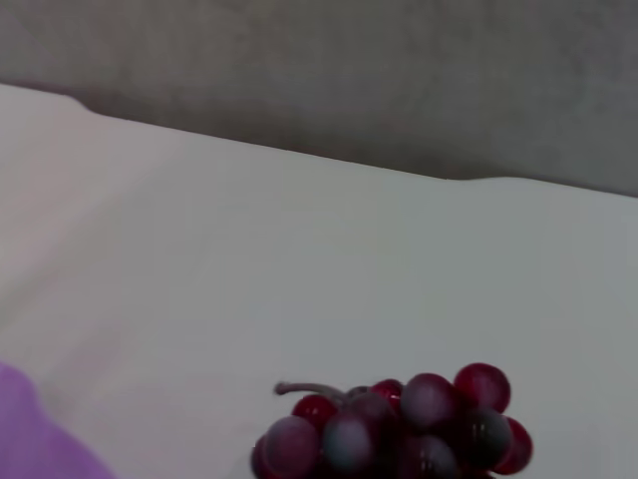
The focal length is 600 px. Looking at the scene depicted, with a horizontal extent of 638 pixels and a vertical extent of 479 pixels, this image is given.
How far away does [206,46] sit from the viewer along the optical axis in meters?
0.508

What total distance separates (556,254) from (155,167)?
0.990ft

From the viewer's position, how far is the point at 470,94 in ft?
1.492

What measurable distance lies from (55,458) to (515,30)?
14.88 inches

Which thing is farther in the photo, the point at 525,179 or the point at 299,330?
the point at 525,179

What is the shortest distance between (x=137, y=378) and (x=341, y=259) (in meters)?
0.145

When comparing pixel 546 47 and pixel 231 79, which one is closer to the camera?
pixel 546 47

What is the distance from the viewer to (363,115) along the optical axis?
493mm

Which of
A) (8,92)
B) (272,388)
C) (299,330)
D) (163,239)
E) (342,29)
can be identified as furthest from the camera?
(8,92)

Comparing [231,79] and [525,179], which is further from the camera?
[231,79]

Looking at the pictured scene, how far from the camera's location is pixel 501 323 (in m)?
0.343

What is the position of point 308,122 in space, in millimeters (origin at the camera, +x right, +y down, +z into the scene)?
(-15, -101, 513)

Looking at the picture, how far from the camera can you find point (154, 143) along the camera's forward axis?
50.6cm

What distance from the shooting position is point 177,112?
55.2 cm

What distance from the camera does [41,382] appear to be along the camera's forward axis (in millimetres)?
293

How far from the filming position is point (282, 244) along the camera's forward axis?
39.5 centimetres

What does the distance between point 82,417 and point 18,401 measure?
0.033m

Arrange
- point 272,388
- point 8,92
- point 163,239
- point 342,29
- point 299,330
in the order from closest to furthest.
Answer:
point 272,388
point 299,330
point 163,239
point 342,29
point 8,92

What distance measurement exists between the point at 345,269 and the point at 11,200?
0.794 ft

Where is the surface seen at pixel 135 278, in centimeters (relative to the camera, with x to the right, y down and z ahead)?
(-11.3, 2.3, 36.1)

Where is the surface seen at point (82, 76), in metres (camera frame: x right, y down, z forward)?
(-0.227, -0.153, 0.568)

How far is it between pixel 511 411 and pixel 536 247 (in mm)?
144

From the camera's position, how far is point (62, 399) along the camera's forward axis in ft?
0.936
